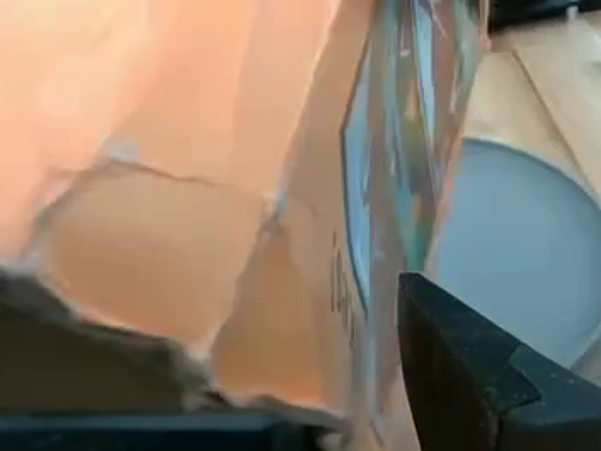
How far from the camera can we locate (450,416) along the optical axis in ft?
0.24

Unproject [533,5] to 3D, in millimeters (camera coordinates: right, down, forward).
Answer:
(278, -262, 634)

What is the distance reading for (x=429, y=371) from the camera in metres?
0.08

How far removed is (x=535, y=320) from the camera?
0.32m

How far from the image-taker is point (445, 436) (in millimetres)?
77

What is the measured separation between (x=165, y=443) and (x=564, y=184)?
41.7 cm

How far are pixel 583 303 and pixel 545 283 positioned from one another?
0.03 m

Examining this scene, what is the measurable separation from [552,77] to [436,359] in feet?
1.79

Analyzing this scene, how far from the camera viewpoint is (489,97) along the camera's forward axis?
1.769 ft

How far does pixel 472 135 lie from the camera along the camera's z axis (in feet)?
1.62

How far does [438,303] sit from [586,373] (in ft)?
0.84

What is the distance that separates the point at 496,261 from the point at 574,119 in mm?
198

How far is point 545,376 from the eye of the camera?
65mm

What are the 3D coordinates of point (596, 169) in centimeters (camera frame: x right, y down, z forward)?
(23.3, -4.4, 42.1)

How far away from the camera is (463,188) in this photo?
1.412ft

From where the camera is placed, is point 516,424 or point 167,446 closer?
point 167,446

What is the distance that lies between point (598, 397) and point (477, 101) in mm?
518

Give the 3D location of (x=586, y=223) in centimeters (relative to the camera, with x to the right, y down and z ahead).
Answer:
(19.4, -0.1, 36.6)

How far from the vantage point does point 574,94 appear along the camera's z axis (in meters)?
0.51
